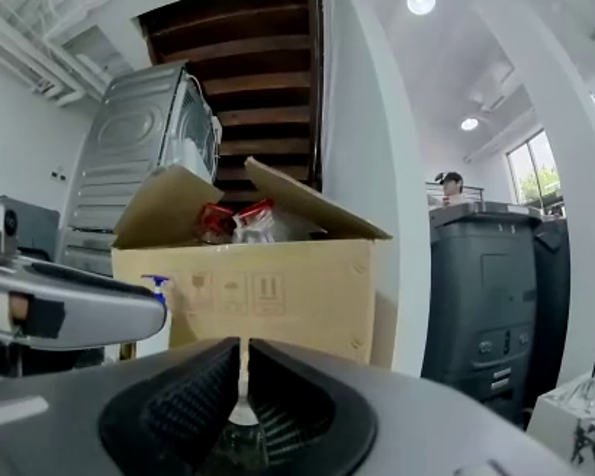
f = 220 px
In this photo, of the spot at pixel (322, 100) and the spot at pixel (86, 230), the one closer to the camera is the spot at pixel (86, 230).
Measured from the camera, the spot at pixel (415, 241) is 59.3 cm away.
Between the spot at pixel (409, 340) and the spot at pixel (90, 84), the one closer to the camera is the spot at pixel (409, 340).
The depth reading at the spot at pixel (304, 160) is 200.4 cm.
